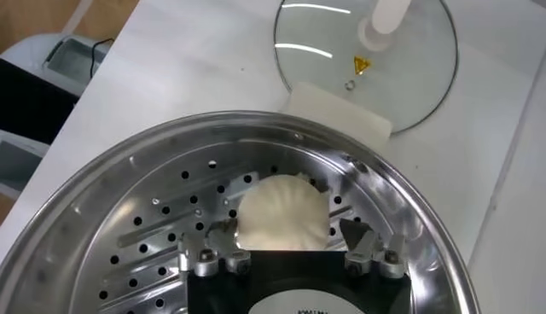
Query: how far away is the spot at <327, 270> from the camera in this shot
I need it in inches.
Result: 6.0 in, roughly.
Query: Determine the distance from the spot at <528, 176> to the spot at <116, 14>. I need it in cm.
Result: Roughly 144.1 cm in a straight line.
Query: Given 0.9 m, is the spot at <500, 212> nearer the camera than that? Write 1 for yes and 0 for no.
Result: 1
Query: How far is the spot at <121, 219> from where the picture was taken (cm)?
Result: About 23.0 cm from the camera.
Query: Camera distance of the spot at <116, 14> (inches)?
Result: Approximately 46.4 in.
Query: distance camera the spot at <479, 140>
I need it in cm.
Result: Close to 41.6 cm.
